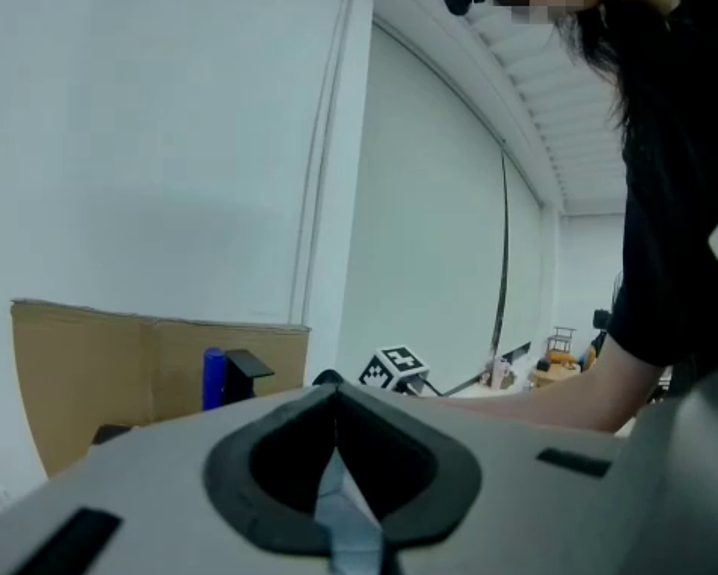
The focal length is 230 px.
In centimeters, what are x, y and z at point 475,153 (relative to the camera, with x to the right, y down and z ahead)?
(81.9, -90.1, 134.5)

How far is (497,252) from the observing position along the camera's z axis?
1582 millimetres

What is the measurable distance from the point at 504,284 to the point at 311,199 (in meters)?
1.794

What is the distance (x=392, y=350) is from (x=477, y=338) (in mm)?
1399

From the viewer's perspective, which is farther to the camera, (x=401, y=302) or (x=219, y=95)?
(x=401, y=302)

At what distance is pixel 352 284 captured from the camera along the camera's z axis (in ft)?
2.560

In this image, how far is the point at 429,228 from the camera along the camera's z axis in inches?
40.45

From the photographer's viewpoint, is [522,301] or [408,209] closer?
[408,209]

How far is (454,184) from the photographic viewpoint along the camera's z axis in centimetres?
116.3

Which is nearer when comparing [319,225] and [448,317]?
[319,225]

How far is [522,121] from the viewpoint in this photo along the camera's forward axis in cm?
150.7

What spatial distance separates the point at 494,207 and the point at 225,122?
5.743 feet

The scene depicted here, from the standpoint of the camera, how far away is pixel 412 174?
3.080ft

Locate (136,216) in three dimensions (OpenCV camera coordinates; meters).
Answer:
(-0.390, -0.123, 0.281)

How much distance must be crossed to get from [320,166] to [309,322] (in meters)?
0.364

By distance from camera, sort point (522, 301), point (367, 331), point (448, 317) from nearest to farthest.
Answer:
point (367, 331) < point (448, 317) < point (522, 301)

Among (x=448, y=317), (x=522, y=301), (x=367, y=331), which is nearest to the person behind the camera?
(x=367, y=331)

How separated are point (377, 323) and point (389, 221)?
401 millimetres

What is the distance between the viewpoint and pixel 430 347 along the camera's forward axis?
112.7cm

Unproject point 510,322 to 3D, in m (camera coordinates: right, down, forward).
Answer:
(1.393, 0.326, 1.922)

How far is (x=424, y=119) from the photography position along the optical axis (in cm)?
99.2

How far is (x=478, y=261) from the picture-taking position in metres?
1.384

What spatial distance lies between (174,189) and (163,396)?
0.384 metres
